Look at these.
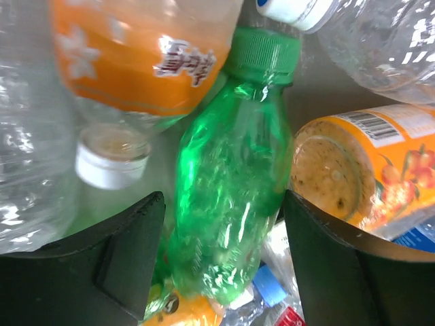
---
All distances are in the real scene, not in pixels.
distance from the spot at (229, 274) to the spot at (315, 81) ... 120 mm.
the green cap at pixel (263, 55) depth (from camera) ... 102 mm.
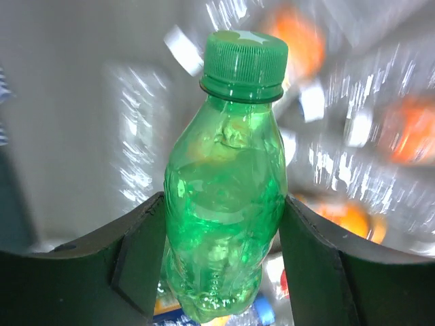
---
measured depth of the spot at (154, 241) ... 116 mm.
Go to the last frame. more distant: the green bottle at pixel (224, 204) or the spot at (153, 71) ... The spot at (153, 71).
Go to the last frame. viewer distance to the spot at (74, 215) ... 365 mm.
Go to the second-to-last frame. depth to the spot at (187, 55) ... 76 mm.
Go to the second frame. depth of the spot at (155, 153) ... 343 mm.
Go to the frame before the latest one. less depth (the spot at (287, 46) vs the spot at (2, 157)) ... The spot at (287, 46).
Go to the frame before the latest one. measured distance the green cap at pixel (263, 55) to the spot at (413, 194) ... 91 mm.
